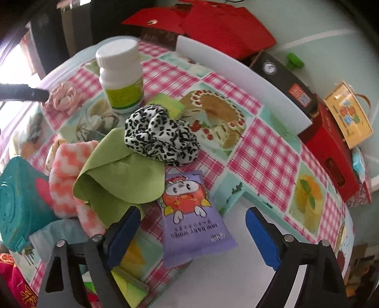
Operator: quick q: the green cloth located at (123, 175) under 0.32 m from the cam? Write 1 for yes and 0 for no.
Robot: 1
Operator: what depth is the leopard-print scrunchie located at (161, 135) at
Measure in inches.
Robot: I'd estimate 5.2 in.
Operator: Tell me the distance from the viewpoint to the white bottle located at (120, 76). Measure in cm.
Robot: About 12.5 cm from the camera.
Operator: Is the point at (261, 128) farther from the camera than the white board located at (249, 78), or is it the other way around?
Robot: The white board located at (249, 78) is the farther one.
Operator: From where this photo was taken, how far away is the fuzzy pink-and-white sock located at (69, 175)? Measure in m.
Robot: 0.094 m.
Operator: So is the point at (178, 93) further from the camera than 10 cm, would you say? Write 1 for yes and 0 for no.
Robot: 1
